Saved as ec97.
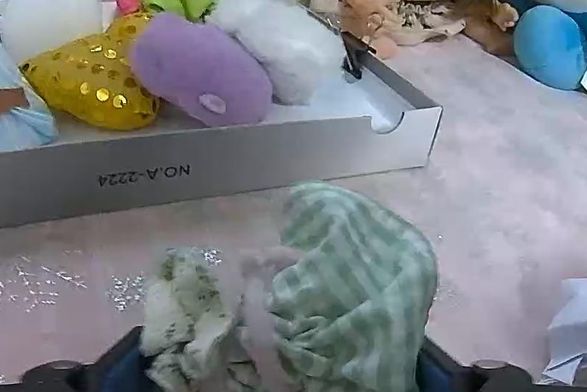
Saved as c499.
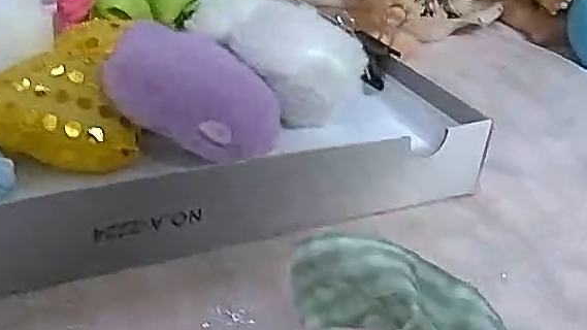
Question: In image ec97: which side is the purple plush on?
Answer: left

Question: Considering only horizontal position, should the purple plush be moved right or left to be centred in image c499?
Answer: right

